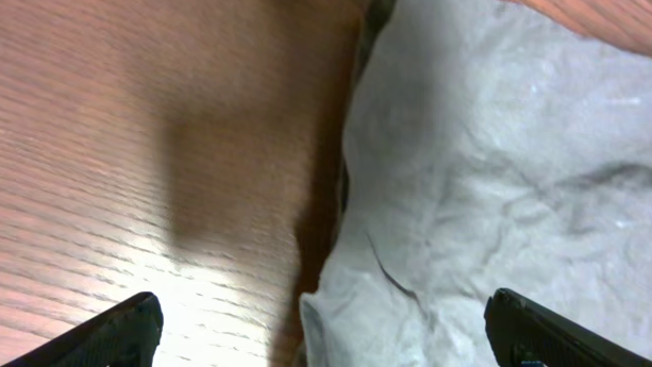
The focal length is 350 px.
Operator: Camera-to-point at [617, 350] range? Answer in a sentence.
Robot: I'd estimate 6 cm.
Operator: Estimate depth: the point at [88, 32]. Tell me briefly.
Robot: Estimated at 15 cm.
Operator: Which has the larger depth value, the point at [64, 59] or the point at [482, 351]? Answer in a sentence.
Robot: The point at [482, 351] is the more distant one.
